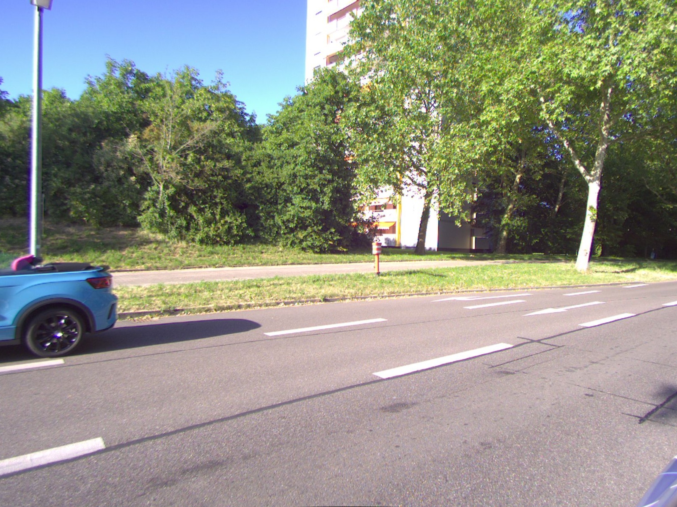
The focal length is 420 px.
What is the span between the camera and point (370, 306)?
10.8 metres

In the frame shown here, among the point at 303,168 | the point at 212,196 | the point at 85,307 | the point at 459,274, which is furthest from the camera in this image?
the point at 303,168

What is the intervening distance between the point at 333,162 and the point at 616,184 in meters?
35.7

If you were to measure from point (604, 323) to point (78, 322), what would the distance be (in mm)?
9805

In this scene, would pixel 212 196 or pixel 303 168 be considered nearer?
pixel 212 196

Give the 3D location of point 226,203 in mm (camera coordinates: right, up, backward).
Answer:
(-5548, 2364, -20937)

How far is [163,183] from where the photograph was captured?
62.8ft

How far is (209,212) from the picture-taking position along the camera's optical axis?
20.0 m

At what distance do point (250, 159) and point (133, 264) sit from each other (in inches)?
351

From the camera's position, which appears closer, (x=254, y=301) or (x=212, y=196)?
(x=254, y=301)

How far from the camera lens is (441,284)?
578 inches

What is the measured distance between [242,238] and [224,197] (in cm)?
214

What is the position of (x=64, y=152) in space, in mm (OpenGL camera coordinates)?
(-12454, 4427, -19483)

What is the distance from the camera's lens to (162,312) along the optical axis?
30.8ft

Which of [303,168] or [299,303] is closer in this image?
[299,303]

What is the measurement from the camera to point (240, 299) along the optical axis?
10.7 meters

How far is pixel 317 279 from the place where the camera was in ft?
44.8

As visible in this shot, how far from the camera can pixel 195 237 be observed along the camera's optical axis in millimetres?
19163

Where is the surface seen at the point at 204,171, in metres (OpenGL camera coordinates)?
(-6.21, 3.66, -19.68)

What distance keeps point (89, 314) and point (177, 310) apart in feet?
11.5

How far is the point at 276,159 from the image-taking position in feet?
75.4

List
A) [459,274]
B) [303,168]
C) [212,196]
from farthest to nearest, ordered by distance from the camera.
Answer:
[303,168]
[212,196]
[459,274]

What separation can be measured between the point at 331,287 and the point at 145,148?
1319cm
